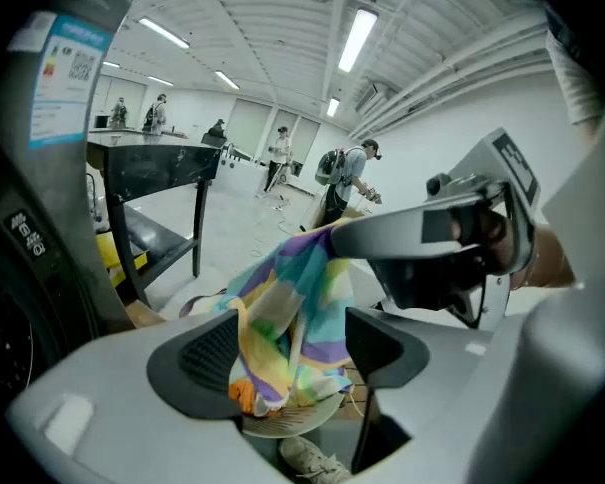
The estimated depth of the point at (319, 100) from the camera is 3.03 m.
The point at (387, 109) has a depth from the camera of 2.01 m.
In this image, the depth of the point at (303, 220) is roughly 2.84 m.
